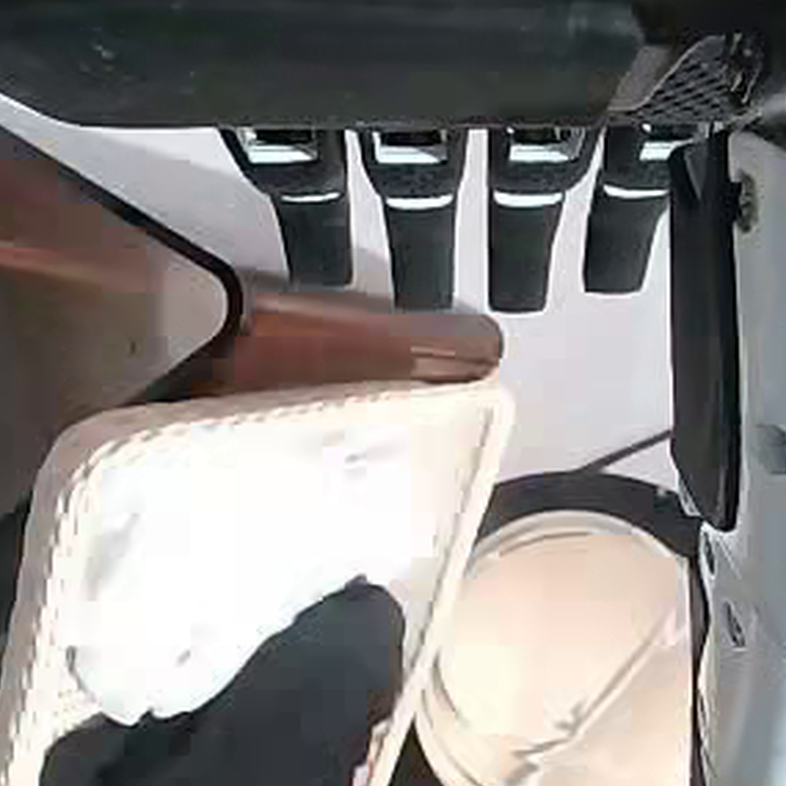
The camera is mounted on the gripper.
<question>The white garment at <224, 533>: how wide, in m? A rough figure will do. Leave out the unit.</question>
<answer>0.19</answer>
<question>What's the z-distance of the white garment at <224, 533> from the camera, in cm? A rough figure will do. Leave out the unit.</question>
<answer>43</answer>
